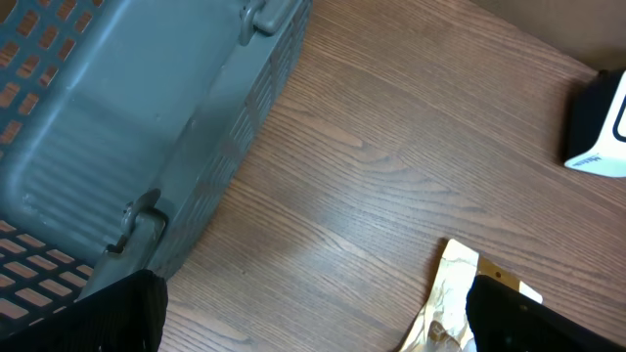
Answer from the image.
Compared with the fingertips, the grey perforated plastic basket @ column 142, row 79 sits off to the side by 21.3 centimeters left.
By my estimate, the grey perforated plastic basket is 39.2 centimeters from the camera.
